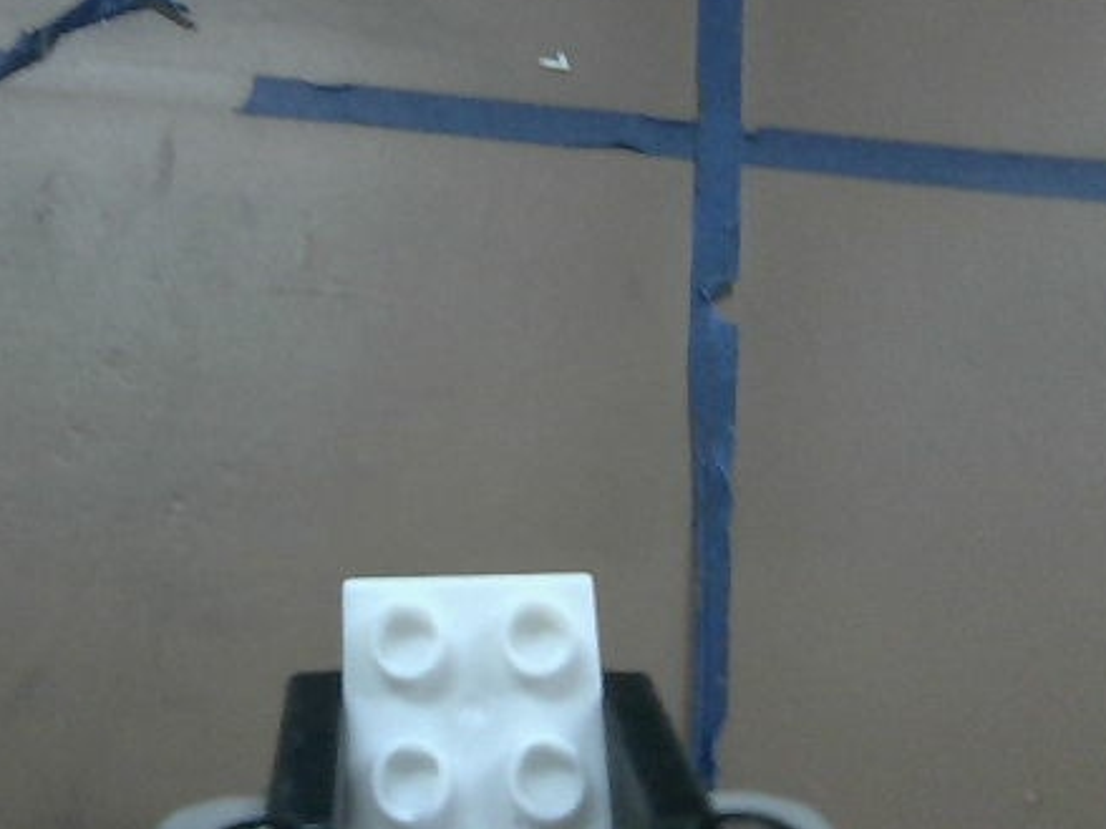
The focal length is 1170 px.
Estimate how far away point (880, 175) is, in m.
0.252
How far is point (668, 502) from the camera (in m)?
0.228
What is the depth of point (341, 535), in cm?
22.8
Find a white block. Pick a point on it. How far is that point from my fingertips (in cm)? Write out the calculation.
Where the fingertips would meet: at (469, 746), depth ≈ 16.0 cm
White block: at (474, 752), depth ≈ 14.4 cm
Forward = object depth − fingertip depth = 14.4 − 16.0 = -1.6 cm
Right of the fingertips ≈ -0.1 cm
Down from the fingertips ≈ -0.5 cm
Total distance = √(forward² + right² + down²) = √((-1.6)² + (-0.1)² + (-0.5)²) = 1.7 cm
